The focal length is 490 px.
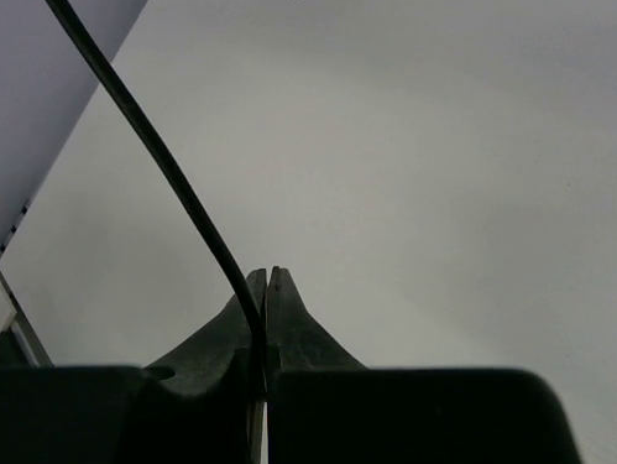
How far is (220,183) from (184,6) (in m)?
0.257

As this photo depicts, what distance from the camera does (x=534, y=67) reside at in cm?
28.0

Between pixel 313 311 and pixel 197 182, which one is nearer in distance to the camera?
pixel 313 311

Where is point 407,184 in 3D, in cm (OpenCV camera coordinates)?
(6.1, -2.9, 30.3)

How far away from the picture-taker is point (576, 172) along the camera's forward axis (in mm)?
250

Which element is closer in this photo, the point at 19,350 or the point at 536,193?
the point at 536,193

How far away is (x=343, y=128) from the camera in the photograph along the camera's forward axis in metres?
0.346

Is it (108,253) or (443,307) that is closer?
(443,307)

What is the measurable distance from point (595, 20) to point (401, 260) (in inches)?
6.68

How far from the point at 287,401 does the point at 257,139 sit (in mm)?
372

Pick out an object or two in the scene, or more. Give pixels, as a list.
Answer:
- thin black cable (139, 121)

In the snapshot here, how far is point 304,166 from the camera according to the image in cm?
35.5

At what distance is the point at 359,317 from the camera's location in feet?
0.959

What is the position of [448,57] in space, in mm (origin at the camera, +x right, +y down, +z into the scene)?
(90, -113, 315)

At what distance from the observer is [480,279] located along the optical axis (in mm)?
260

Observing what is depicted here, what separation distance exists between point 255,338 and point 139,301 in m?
0.347

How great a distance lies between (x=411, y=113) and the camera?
31.8 cm

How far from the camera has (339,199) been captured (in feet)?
1.075
